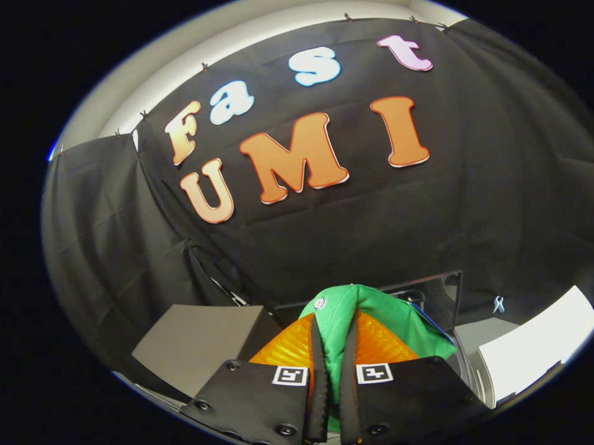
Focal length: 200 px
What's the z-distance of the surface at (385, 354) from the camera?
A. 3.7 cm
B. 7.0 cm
B
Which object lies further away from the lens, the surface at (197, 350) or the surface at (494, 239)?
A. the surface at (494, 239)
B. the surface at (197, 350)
A
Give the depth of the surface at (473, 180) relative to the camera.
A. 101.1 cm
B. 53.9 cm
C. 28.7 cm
B
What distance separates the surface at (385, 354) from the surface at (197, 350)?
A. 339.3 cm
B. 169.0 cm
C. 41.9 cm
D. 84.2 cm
C
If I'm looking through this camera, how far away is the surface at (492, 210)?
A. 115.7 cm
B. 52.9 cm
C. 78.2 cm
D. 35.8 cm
B
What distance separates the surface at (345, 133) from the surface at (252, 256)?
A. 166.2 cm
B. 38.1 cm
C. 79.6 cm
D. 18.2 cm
C
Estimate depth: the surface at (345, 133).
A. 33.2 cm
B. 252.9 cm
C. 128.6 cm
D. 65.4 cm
D
